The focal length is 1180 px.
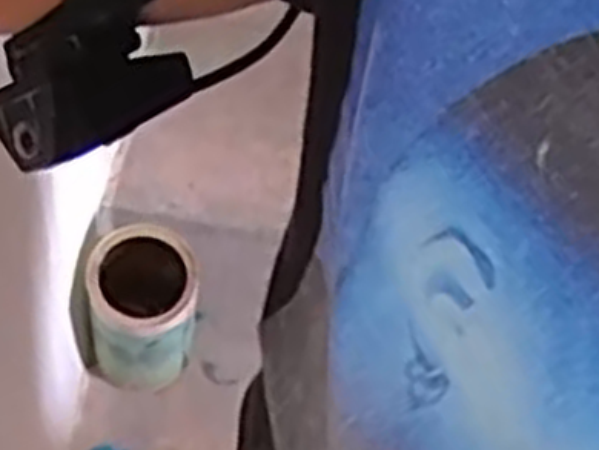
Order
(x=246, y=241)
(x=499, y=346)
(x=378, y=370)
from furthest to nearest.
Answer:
(x=246, y=241)
(x=378, y=370)
(x=499, y=346)

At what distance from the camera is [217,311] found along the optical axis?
128.9 cm

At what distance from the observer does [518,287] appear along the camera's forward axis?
0.252m

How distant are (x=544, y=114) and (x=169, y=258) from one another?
3.202 ft

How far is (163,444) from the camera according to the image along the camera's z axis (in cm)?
123.1

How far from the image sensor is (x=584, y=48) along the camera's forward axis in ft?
0.751

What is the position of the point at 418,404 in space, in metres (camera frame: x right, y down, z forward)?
(0.029, 0.044, 0.298)

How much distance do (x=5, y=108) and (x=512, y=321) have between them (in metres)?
0.186

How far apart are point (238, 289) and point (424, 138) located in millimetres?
1041

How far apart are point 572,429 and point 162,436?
102.2 centimetres

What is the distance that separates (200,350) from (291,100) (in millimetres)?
296

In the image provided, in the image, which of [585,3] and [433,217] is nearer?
[585,3]

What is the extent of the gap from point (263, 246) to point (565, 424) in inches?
38.65

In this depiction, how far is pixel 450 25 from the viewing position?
247 millimetres

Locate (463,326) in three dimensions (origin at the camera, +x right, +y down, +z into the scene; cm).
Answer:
(3.6, 2.2, 26.8)

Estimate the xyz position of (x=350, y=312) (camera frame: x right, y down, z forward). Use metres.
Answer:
(0.013, 0.022, 0.299)

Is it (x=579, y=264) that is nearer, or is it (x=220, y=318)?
(x=579, y=264)

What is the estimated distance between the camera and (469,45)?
0.246 m

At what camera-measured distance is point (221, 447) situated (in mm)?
1225

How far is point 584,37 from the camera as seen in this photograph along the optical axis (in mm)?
229

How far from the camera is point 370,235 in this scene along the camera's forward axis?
0.284m

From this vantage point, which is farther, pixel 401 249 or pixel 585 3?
pixel 401 249

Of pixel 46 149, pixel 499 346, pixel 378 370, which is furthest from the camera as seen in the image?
pixel 46 149
